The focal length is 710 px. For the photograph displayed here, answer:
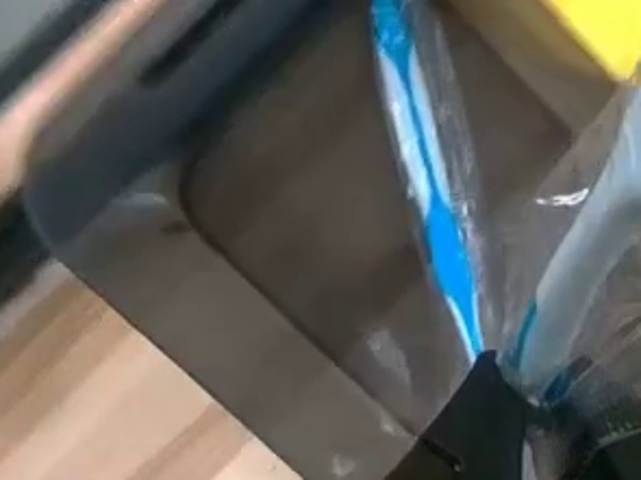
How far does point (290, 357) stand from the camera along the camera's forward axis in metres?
0.257

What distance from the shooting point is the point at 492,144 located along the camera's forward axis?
0.245 meters

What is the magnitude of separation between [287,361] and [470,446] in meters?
0.188

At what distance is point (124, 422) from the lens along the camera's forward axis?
26.6cm

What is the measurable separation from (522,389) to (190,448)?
7.79 inches

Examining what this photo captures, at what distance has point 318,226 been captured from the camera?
0.254 meters

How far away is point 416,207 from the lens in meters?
0.246

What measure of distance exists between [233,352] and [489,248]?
0.321ft

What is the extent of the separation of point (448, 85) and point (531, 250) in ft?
0.214

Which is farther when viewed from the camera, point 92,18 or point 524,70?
point 92,18

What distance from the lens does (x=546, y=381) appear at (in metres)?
0.088

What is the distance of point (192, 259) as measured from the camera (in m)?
0.259

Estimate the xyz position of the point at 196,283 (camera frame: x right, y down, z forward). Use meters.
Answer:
(-0.041, 0.015, 0.259)

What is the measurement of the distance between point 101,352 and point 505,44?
0.584 feet

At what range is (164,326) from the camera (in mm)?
261

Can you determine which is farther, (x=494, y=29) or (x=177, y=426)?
(x=177, y=426)

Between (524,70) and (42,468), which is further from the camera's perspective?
(42,468)

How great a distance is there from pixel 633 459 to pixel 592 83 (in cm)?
20.1

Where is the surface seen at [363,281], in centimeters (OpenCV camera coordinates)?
(1.6, 1.5, 25.3)

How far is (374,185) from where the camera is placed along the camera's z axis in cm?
25.1

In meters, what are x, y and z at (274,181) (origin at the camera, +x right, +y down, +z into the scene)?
(-0.014, -0.020, 0.255)
